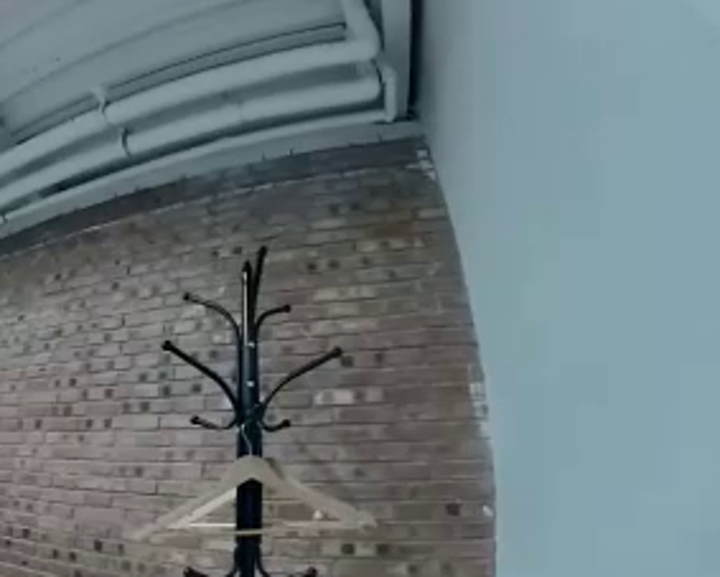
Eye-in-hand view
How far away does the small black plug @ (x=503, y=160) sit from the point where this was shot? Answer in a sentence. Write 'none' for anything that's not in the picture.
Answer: none
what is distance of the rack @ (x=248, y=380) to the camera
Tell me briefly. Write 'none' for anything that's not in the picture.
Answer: Somewhere near 75.3cm.
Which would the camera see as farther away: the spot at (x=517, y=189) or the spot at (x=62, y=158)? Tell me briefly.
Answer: Looks like the spot at (x=62, y=158).
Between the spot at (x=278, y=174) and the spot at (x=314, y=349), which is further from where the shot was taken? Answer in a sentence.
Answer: The spot at (x=278, y=174) is more distant.
